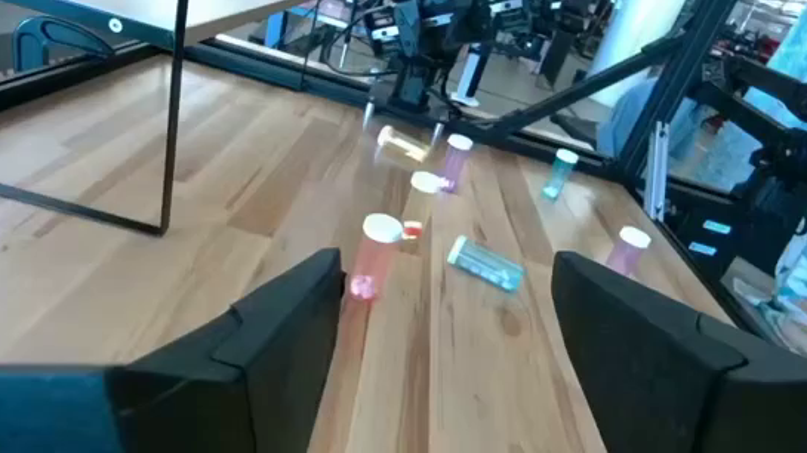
If the white cap at (382, 225) gets picked up only if it is not farther from the camera than the pale round cap at (461, 142), does the white cap at (382, 225) get picked up?
yes
In a camera coordinate system whose z axis points into the scene, would the pale round cap at (461, 142) sit at a higher z than the white cap at (382, 225)?
yes
